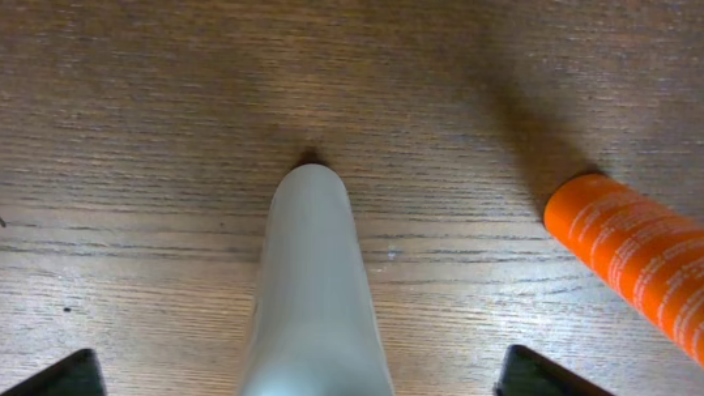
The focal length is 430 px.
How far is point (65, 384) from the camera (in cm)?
8.1
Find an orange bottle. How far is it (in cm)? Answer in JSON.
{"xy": [653, 254], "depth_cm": 11.0}
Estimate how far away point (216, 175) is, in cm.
15.3
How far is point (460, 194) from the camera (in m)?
0.155
